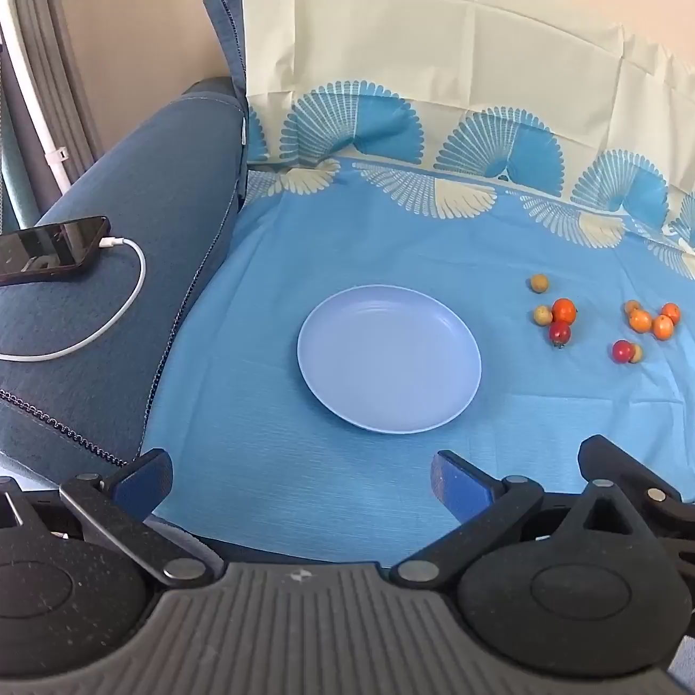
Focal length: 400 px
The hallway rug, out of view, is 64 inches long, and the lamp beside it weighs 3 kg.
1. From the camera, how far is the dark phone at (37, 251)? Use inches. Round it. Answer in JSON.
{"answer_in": 12}
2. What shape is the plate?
The plate is round.
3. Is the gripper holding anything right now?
No, the gripper is open and isn't holding anything.
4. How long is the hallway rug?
64 inches
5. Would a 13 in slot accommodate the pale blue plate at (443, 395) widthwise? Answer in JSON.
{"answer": true}
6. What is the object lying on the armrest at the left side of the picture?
Phone
